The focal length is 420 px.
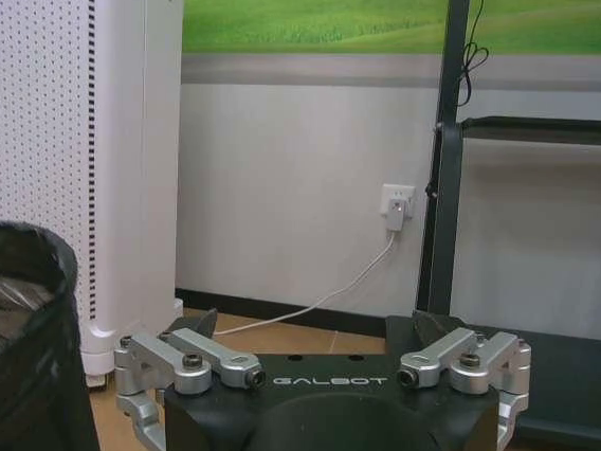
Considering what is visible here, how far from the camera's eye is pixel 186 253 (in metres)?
1.291

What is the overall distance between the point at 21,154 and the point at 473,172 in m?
1.012

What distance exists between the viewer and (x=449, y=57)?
928mm

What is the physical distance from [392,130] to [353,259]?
36.9 cm

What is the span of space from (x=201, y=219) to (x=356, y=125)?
0.537 m

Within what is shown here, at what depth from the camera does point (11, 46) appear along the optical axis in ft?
2.338

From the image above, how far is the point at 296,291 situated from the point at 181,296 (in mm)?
378

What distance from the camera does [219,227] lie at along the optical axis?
1253mm

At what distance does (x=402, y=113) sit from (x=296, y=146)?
11.76 inches

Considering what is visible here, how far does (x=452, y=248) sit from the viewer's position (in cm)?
82.4

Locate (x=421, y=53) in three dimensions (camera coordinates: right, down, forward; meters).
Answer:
(0.312, -0.444, 1.064)

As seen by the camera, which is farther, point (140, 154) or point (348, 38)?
point (348, 38)

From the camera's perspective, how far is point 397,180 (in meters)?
1.121

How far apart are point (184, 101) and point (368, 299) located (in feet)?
2.591

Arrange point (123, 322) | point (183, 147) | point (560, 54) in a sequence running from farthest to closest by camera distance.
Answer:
point (183, 147) → point (560, 54) → point (123, 322)

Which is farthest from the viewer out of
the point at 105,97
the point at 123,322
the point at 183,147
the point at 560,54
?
the point at 183,147

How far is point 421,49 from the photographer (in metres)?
1.062

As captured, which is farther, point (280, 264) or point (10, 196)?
point (280, 264)

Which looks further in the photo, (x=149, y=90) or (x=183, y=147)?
(x=183, y=147)

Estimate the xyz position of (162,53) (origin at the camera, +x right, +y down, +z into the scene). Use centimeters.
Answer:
(-29.1, -36.3, 86.4)

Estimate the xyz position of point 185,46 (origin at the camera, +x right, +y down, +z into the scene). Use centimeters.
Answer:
(-33.4, -52.3, 119.3)

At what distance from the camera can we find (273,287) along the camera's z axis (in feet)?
4.073

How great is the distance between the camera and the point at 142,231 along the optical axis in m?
0.854
